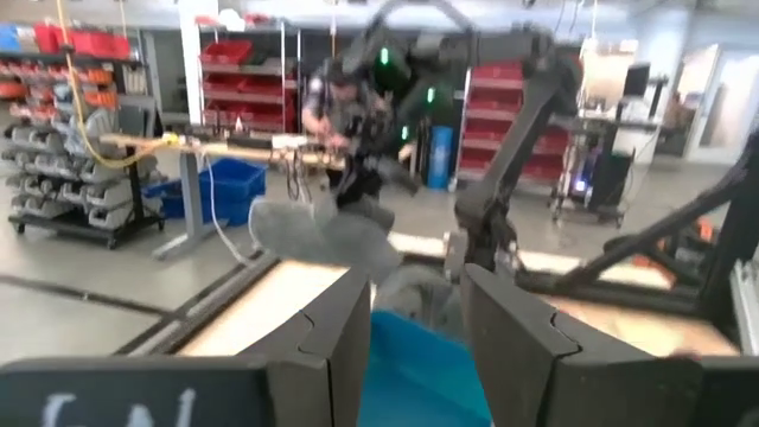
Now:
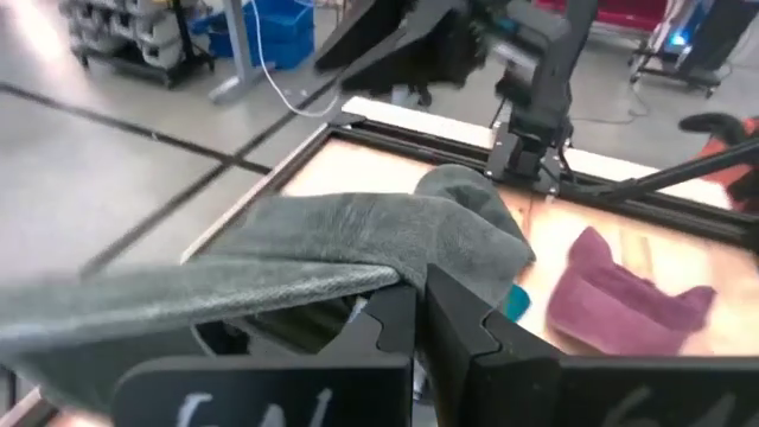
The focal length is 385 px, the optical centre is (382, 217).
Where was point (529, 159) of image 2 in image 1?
[483, 255]
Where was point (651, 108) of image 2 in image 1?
[576, 238]
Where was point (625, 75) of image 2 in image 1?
[547, 214]
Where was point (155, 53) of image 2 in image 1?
[103, 216]
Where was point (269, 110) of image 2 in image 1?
[218, 264]
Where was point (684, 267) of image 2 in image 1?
[655, 341]
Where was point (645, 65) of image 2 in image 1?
[561, 205]
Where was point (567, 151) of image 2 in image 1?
[515, 253]
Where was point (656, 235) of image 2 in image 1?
[618, 314]
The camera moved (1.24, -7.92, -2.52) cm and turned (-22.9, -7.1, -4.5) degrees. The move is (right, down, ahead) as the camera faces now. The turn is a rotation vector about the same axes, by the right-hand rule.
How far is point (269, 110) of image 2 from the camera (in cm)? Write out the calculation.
In image 1: (218, 264)
Lens distortion: small
Corrected for the turn = (218, 264) rotated by (22.9, 7.1, 4.5) degrees = (270, 97)
Disparity in y = 97 - 110 = -13 px
Pixels from centre = 97 - 217 = -120 px
Depth = (focal length × move down - pixels from centre × move ahead) / disparity = (385 × (-7.92) - (-120) × (-2.52)) / (-13) = (-3049.2 - 302.4) / (-13) = -3351.6 / (-13) = 257.8 cm
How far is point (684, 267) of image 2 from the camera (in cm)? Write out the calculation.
In image 1: (655, 341)
Lens distortion: small
Corrected for the turn = (655, 341) rotated by (22.9, 7.1, 4.5) degrees = (709, 211)
Disparity in y = 211 - 267 = -56 px
Pixels from centre = 211 - 217 = -6 px
Depth = (focal length × move down - pixels from centre × move ahead) / disparity = (385 × (-7.92) - (-6) × (-2.52)) / (-56) = (-3049.2 - 15.12) / (-56) = -3064.32 / (-56) = 54.7 cm
